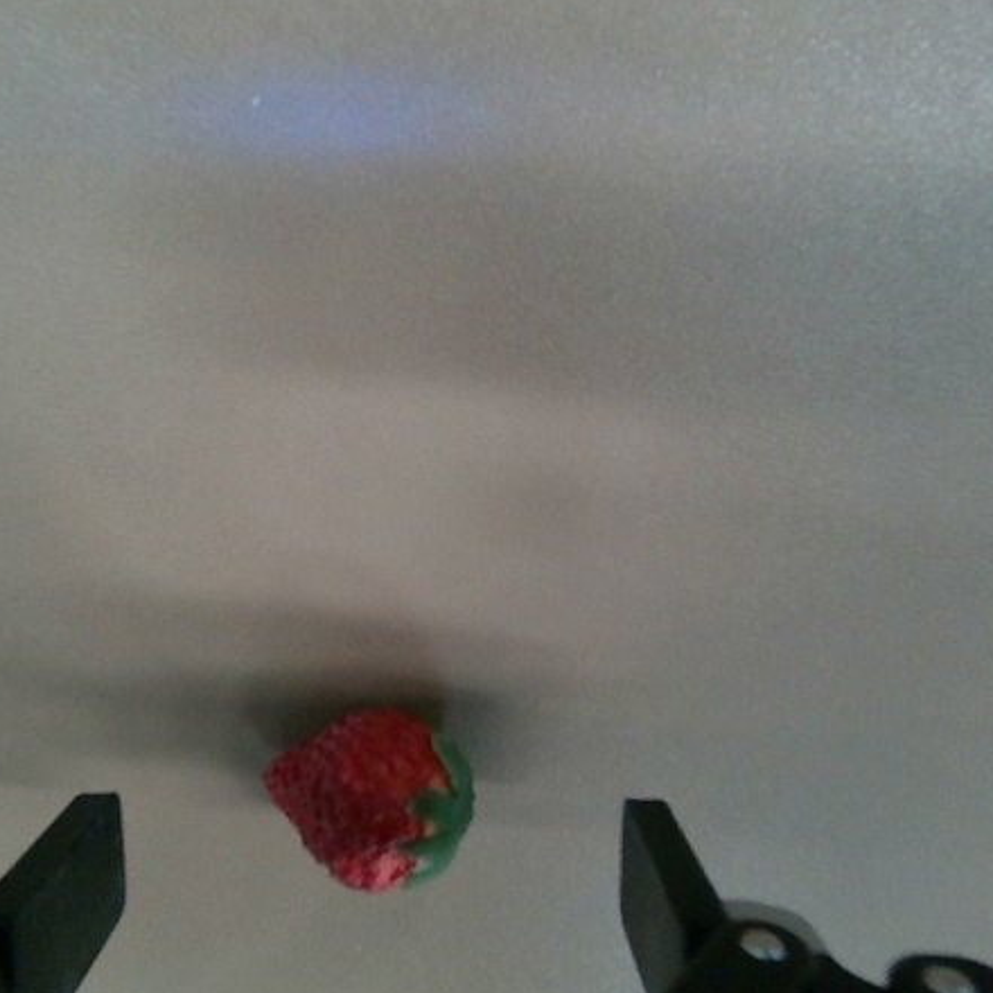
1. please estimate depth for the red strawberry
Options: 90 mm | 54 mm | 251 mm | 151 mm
151 mm
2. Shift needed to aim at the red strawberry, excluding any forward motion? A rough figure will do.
left 0 mm, up 11 mm
